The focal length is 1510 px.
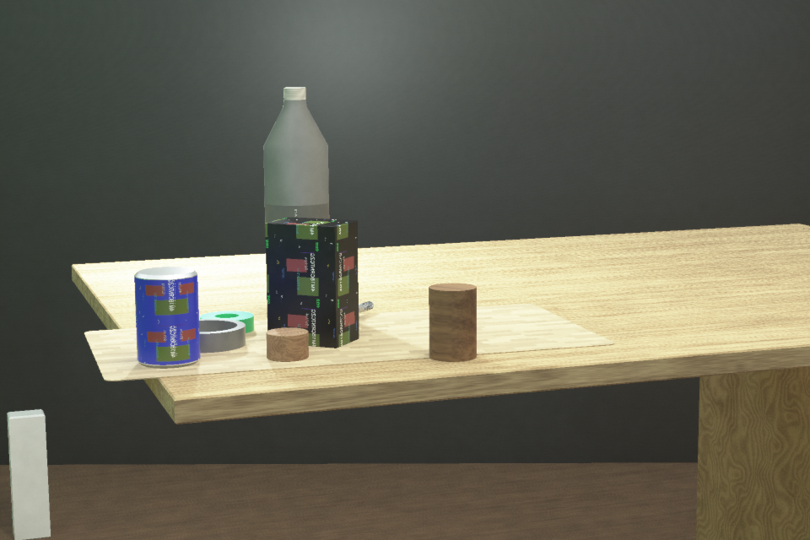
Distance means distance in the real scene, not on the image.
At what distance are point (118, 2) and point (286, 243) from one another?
245.3 centimetres

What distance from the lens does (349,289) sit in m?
1.881

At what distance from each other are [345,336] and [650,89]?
245.2 centimetres

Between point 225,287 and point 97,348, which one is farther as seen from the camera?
point 225,287

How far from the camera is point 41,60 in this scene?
163.65 inches

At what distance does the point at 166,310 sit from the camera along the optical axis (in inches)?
68.56

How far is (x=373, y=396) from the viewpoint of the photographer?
168.9cm

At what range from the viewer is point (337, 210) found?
420.9 centimetres

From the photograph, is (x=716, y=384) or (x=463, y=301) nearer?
(x=463, y=301)

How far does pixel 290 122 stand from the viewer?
202.4 cm

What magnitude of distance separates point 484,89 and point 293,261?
7.749 ft

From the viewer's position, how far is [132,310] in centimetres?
212.6

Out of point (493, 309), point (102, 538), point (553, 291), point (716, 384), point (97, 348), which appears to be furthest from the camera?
point (102, 538)

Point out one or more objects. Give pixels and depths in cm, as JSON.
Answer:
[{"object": "can", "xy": [167, 316], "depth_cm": 174.3}, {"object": "cylinder", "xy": [452, 321], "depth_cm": 177.0}]

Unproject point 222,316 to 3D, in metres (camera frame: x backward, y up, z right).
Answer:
(-1.990, -0.062, -0.241)

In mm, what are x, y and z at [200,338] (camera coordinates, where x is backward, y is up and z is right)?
(-1836, -84, -249)

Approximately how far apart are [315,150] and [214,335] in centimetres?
32.3

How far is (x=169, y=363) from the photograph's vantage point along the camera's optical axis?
1751 millimetres
